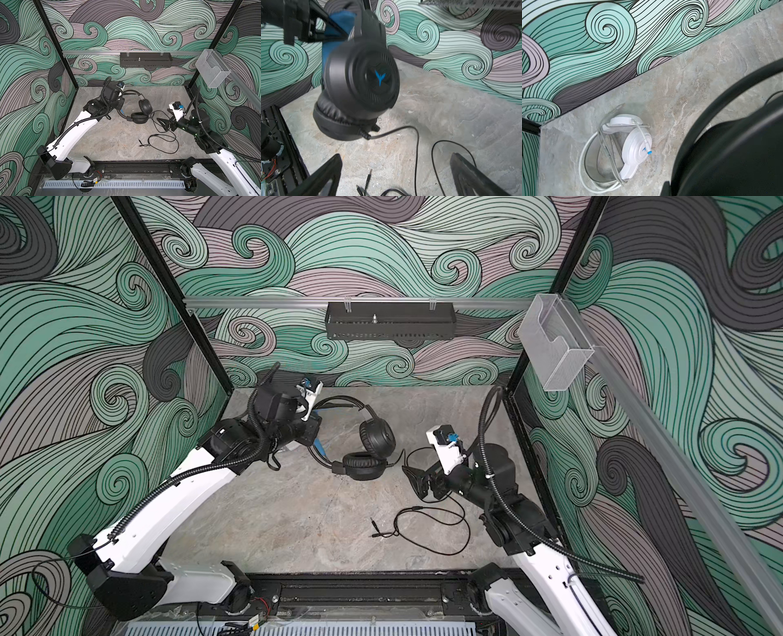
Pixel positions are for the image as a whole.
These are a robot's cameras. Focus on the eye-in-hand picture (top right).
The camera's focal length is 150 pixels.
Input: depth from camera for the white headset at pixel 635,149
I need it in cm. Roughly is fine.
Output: 37 centimeters
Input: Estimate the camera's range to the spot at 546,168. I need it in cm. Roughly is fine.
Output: 54 centimeters
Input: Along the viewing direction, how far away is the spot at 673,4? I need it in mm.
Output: 481 millimeters
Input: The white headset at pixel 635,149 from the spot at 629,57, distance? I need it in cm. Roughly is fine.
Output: 33 centimeters
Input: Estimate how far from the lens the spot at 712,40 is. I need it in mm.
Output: 574 millimeters
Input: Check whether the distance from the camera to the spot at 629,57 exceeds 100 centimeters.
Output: No
